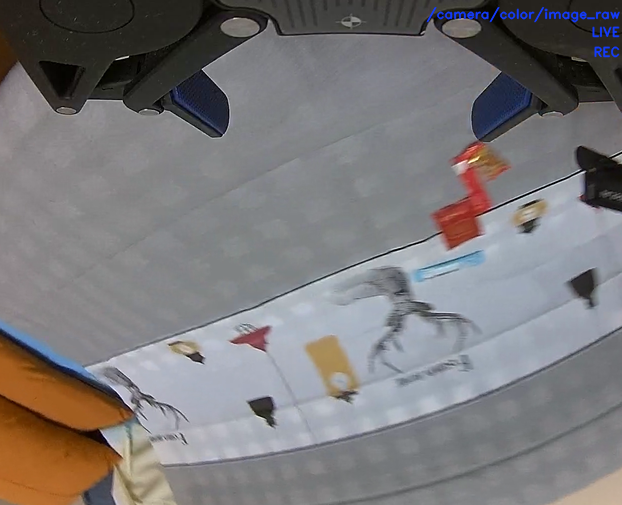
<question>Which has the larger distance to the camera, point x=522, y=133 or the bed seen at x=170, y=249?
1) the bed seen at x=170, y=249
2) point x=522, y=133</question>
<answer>1</answer>
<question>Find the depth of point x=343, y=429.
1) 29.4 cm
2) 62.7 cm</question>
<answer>2</answer>
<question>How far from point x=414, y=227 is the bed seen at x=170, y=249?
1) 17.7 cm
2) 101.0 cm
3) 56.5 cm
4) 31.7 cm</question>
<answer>4</answer>
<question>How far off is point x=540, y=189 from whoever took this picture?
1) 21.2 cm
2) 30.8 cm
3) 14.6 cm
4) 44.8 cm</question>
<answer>4</answer>
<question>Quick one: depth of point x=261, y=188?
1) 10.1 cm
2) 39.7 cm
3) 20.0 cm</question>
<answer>2</answer>
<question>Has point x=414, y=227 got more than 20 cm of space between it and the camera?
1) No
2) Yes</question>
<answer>2</answer>
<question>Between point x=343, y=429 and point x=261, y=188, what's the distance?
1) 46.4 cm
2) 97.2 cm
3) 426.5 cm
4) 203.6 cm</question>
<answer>1</answer>
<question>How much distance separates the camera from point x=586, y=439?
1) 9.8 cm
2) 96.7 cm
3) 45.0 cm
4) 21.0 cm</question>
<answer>3</answer>
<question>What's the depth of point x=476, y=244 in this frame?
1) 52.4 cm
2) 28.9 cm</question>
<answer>1</answer>
